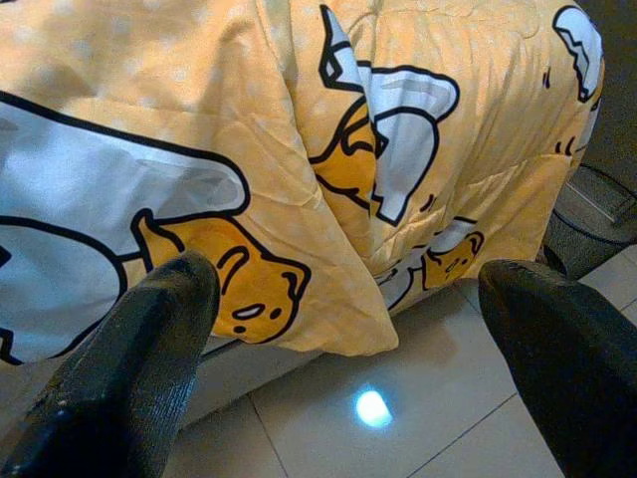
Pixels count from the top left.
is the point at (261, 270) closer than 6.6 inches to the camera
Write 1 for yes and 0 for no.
0

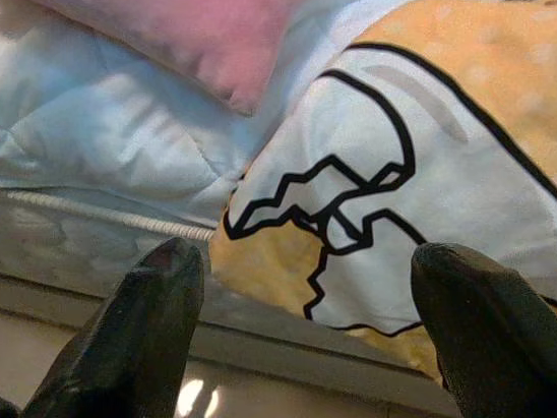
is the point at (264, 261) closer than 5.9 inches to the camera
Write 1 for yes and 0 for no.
0

